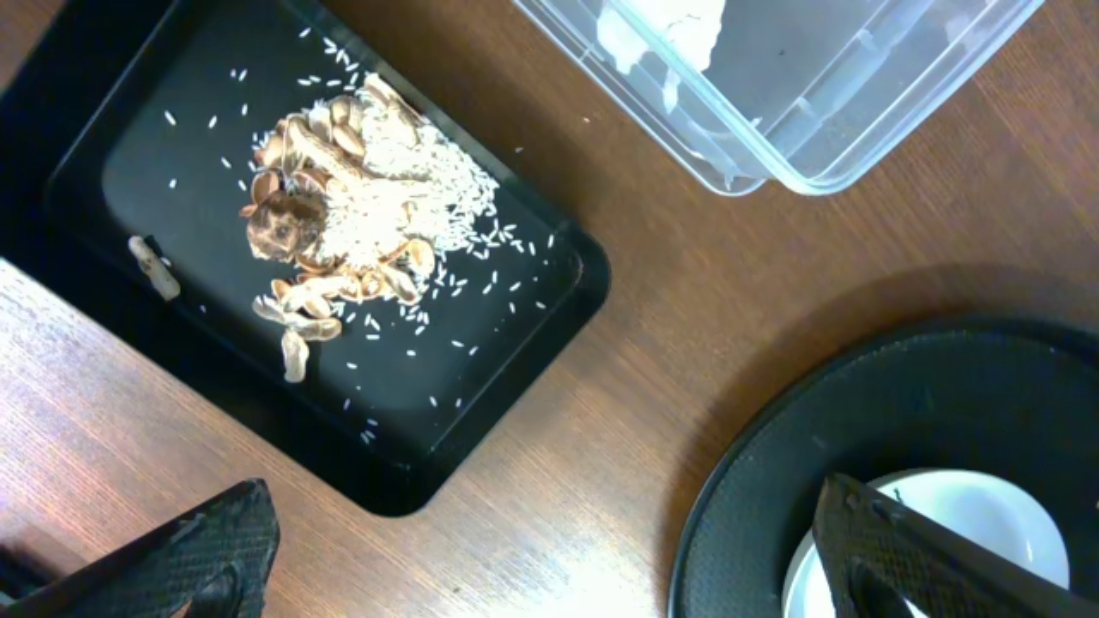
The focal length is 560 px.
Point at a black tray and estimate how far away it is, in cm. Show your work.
Location: (93, 155)
Edge pixels: (178, 376), (392, 71)
Apparent size = √((392 − 178)² + (376 − 71)²) = 373 px
Actual size ≈ 19.0 cm
Depth = focal length × actual size ÷ apparent size = 560 × 19.0 ÷ 373 = 28.5 cm
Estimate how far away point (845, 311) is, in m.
0.339
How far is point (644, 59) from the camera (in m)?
0.286
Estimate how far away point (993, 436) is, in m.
0.361
